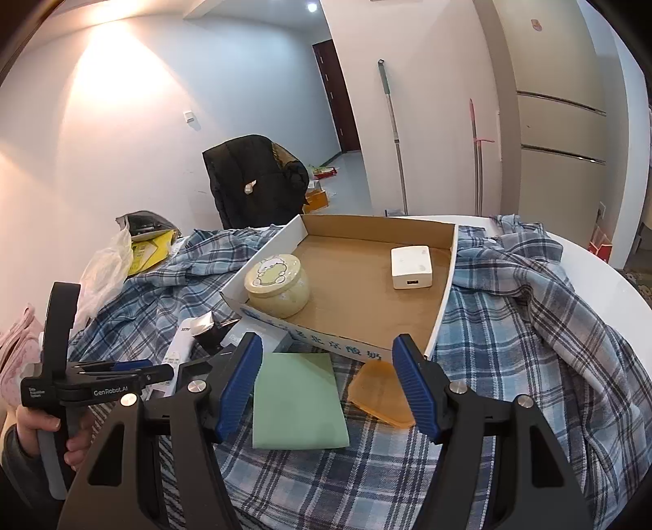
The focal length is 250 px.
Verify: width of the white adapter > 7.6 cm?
No

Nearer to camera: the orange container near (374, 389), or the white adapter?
orange container

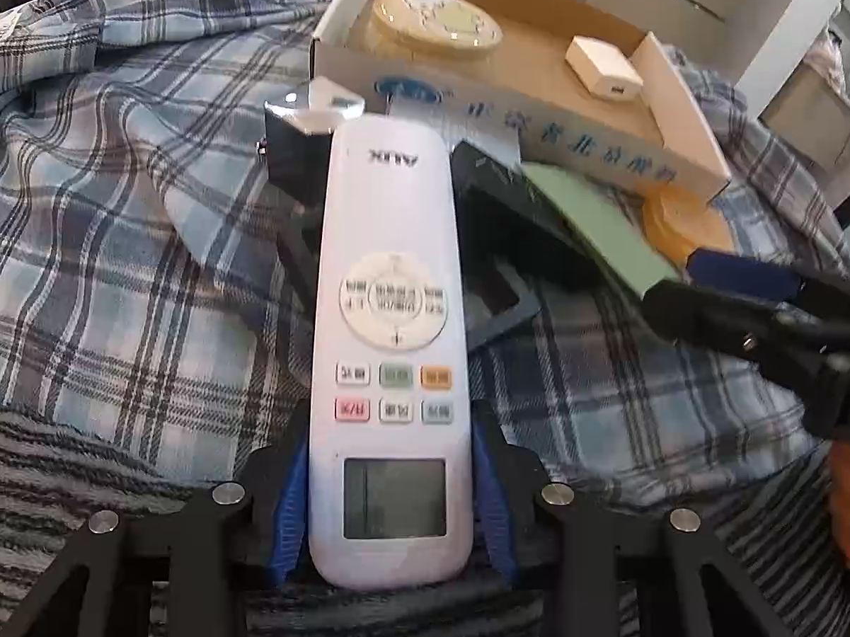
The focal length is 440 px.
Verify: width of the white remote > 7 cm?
No

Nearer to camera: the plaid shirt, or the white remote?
white remote

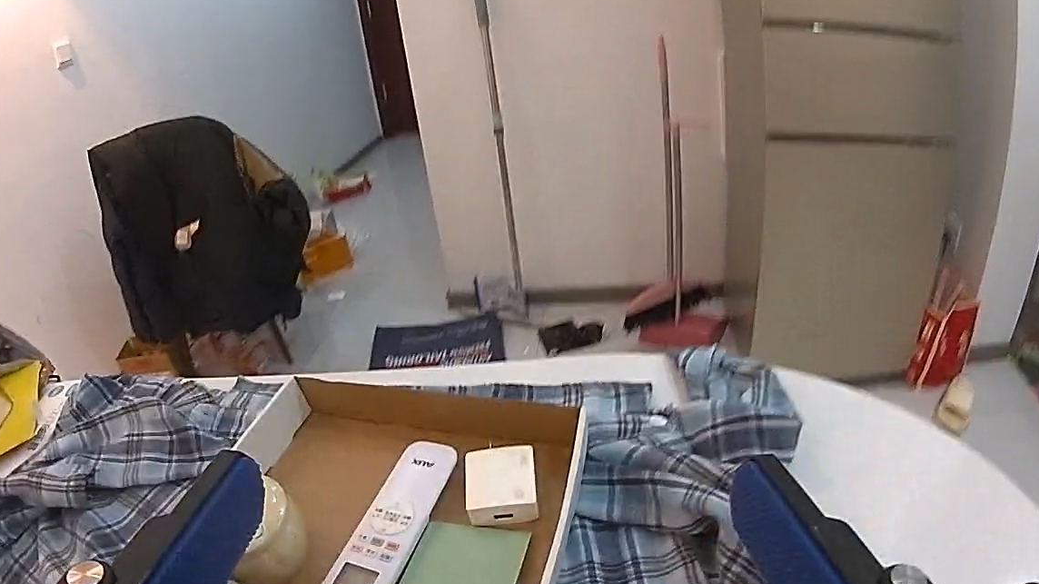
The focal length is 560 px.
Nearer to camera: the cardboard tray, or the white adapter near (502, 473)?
white adapter

